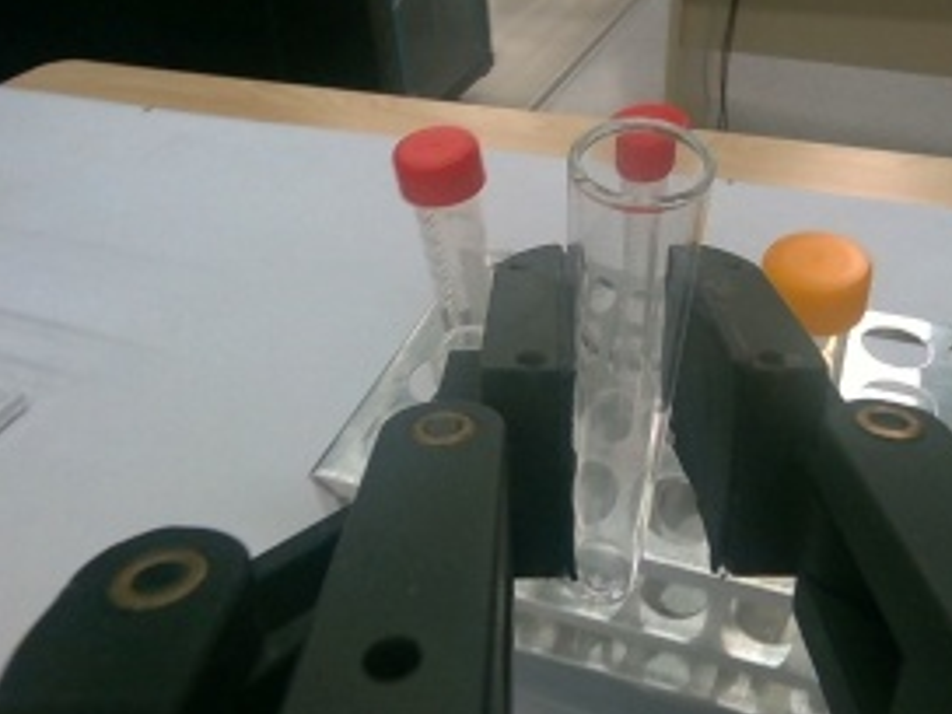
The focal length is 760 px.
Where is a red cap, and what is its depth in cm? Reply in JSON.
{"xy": [435, 155], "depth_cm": 17.6}
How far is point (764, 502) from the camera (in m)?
0.081
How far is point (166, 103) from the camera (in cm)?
56.9
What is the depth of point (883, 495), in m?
0.063
